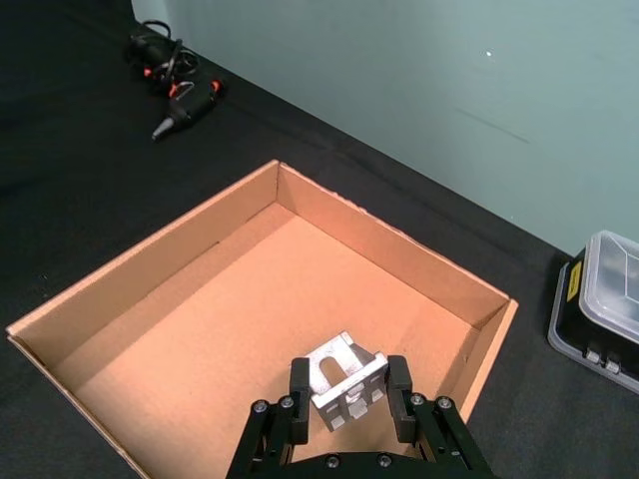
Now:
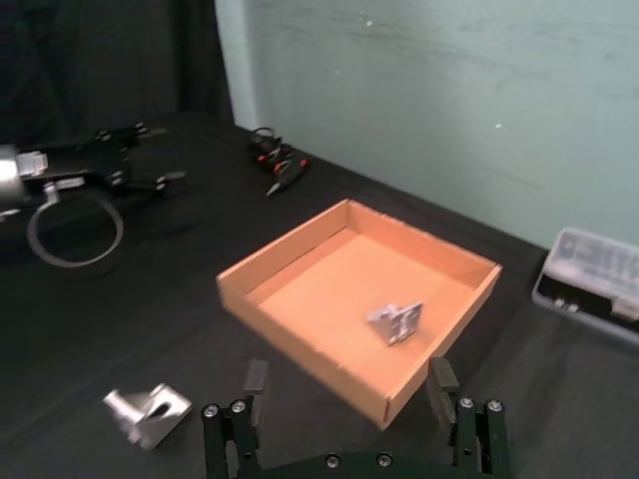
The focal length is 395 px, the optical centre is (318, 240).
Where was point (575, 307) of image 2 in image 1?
[617, 366]
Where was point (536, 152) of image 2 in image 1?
[531, 95]
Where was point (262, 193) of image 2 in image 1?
[147, 132]
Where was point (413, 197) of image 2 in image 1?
[376, 152]
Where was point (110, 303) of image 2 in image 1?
out of view
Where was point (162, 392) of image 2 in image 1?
out of view
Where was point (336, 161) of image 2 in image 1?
[272, 80]
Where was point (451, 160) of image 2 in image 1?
[420, 94]
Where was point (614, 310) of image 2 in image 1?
out of view
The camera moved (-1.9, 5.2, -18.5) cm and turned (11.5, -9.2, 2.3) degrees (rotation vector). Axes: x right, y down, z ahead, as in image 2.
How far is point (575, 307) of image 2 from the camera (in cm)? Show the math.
In image 1: (617, 366)
Lens distortion: small
With the camera's turn undone = (617, 366) rotated by (-11.5, 9.2, -2.3) degrees = (779, 474)
Disparity in x = 779 − 575 = 204 px
Pixels from centre = 779 − 318 = 461 px
Depth = (focal length × move right − pixels from centre × move ahead) / disparity = (395 × (-1.9) − 461 × (-18.5)) / 204 = (-750.5 − (-8528.5)) / 204 = 7778 / 204 = 38.1 cm
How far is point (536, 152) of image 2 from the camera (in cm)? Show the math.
In image 1: (531, 95)
Lens distortion: small
With the camera's turn undone = (531, 95) rotated by (-11.5, 9.2, -2.3) degrees = (601, 160)
Disparity in x = 601 − 536 = 65 px
Pixels from centre = 601 − 318 = 283 px
Depth = (focal length × move right − pixels from centre × move ahead) / disparity = (395 × (-1.9) − 283 × (-18.5)) / 65 = (-750.5 − (-5235.5)) / 65 = 4485 / 65 = 69.0 cm
